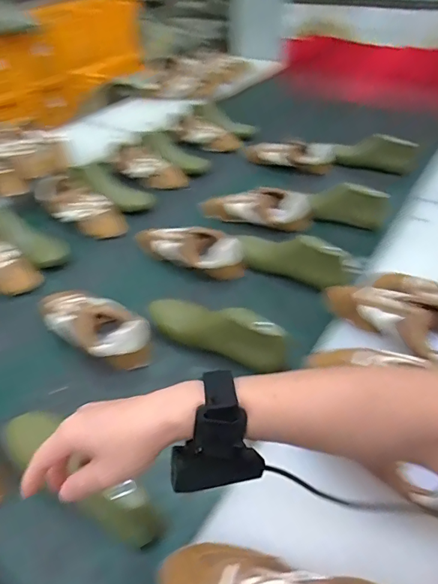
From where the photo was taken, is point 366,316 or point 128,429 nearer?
point 128,429

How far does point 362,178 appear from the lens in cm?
122.3

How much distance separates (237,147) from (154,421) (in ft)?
3.680

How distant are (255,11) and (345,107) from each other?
1.018 m

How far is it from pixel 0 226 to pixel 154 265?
350 millimetres

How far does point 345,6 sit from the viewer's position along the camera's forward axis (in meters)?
1.820

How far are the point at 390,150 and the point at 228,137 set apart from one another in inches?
18.26

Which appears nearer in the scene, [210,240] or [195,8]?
[210,240]

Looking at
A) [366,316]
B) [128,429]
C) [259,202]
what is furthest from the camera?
[259,202]

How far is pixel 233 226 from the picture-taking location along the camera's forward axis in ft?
3.335

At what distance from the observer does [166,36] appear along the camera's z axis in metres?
2.306

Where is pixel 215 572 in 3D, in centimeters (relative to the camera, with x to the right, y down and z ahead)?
(-0.4, 26.4, 41.7)

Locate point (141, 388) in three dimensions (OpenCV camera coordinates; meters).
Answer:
(-0.117, 0.147, 0.674)

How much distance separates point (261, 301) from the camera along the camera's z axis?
2.915ft

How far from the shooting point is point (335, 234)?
101.8 centimetres

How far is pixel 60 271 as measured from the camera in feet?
3.024

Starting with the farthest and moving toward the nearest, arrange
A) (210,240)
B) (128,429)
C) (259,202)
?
(259,202)
(210,240)
(128,429)

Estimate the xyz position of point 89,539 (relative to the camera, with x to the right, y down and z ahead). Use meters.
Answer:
(-0.156, 0.299, 0.533)

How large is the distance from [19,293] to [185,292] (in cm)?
32.3

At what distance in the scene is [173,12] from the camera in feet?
7.147

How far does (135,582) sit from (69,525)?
0.109 m

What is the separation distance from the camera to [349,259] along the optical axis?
769 millimetres

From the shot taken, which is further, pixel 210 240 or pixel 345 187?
pixel 345 187
